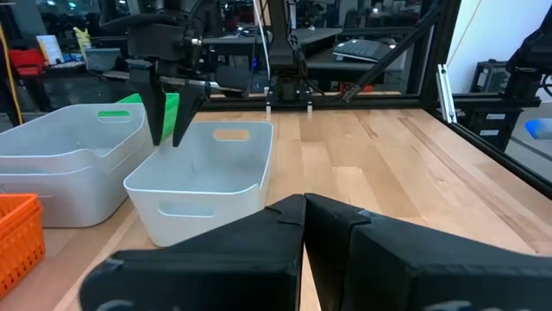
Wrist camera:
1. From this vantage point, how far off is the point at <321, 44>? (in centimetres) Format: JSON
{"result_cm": 114.6}
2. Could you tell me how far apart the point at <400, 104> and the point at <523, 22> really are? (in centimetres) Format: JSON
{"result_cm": 277.5}
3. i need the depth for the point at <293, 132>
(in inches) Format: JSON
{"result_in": 23.8}
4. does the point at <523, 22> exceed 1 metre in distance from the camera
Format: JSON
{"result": true}
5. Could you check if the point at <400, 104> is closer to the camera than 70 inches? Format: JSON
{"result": true}
